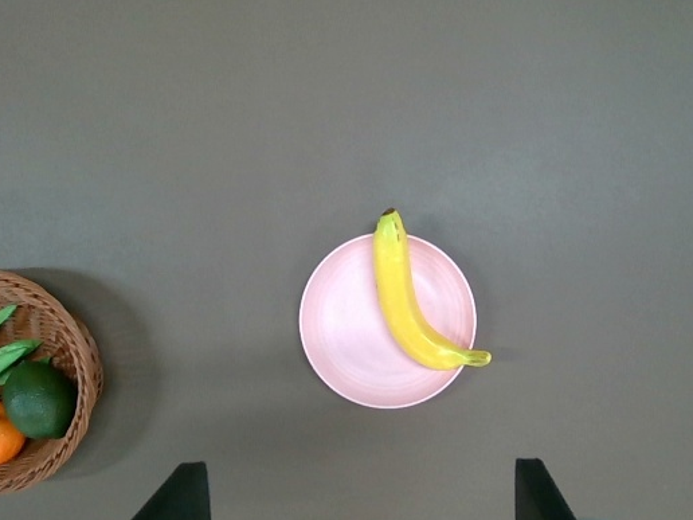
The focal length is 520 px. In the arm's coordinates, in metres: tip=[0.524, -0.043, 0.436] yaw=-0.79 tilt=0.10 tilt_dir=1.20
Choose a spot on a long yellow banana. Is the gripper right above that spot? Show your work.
Long yellow banana: pixel (427, 345)
Going straight down, the gripper lands at: (399, 323)
Error right in the image ≈ 0.031 m
Error up in the image ≈ -0.025 m
Image right, in the arm's axes = (cos(yaw), sin(yaw)) = (cos(-0.79), sin(-0.79)) = (0.704, -0.710)
Image up, in the arm's axes = (-sin(yaw), cos(yaw)) = (0.710, 0.704)
Move = error right × image right + error up × image up = 0.031 × (0.704, -0.710) + (-0.025) × (0.710, 0.704) = (0.004, -0.040) m
Target = tip + move = (0.524, -0.043) + (0.004, -0.040) = (0.528, -0.083) m
Distance to move = √(0.004² + (-0.040)²) = 0.040 m
Lined up (within 0.02 m)? 0.040 ≥ 0.02, so no
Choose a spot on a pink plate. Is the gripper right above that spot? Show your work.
Pink plate: pixel (349, 345)
Going straight down, the gripper lands at: (399, 323)
Error right in the image ≈ -0.057 m
Error up in the image ≈ -0.028 m
Image right, in the arm's axes = (cos(yaw), sin(yaw)) = (cos(-0.79), sin(-0.79)) = (0.704, -0.710)
Image up, in the arm's axes = (-sin(yaw), cos(yaw)) = (0.710, 0.704)
Move = error right × image right + error up × image up = -0.057 × (0.704, -0.710) + (-0.028) × (0.710, 0.704) = (-0.060, 0.021) m
Target = tip + move = (0.524, -0.043) + (-0.060, 0.021) = (0.464, -0.022) m
Distance to move = √((-0.060)² + 0.021²) = 0.064 m
Lined up (within 0.02 m)? 0.064 ≥ 0.02, so no
